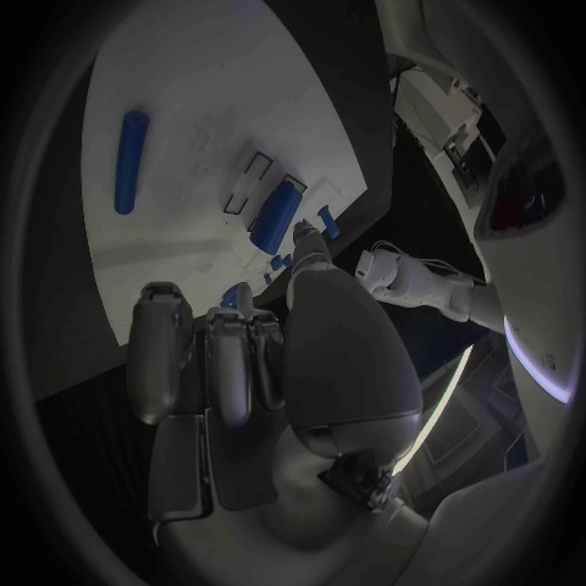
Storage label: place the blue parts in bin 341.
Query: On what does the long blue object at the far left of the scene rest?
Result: The long blue object rests on the white tabletop.
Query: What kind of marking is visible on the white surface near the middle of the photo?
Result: Dark rectangular outlines are visible on the white surface.
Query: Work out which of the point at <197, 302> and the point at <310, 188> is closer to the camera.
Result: the point at <310, 188>
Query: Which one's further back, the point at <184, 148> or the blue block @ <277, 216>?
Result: the blue block @ <277, 216>
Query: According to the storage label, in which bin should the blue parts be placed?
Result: The blue parts should be placed in bin 341.
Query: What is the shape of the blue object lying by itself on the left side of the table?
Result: Long and cylindrical
